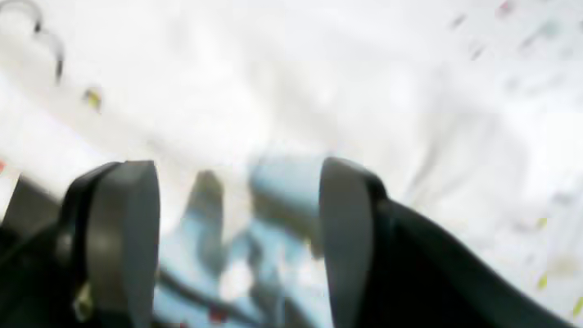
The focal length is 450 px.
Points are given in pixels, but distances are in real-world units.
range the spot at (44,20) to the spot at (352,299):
0.21 metres
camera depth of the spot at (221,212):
0.23 metres
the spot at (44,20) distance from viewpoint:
0.22 metres
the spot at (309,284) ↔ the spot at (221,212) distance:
0.06 metres
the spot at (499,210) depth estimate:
0.23 metres
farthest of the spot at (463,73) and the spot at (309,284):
the spot at (463,73)
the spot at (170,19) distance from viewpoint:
0.23 metres
